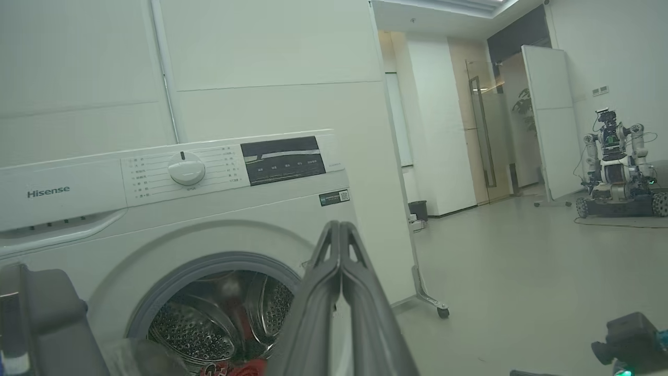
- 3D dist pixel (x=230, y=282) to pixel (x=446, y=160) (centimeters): 308.0
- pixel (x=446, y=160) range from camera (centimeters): 321.2
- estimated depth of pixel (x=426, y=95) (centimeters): 310.7
